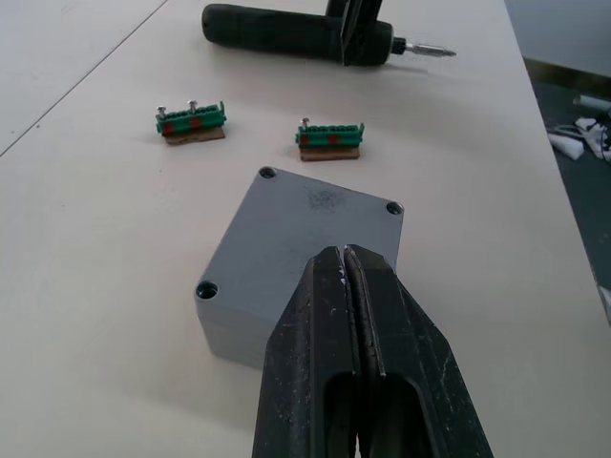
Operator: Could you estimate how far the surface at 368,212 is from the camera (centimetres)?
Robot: The depth is 17.4 cm.
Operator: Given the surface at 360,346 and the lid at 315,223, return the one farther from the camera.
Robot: Looks like the lid at 315,223.
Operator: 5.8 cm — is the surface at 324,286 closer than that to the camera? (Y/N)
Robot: N
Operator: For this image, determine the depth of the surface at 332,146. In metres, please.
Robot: 0.278 m or so.
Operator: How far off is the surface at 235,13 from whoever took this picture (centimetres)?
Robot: Roughly 32.2 cm.
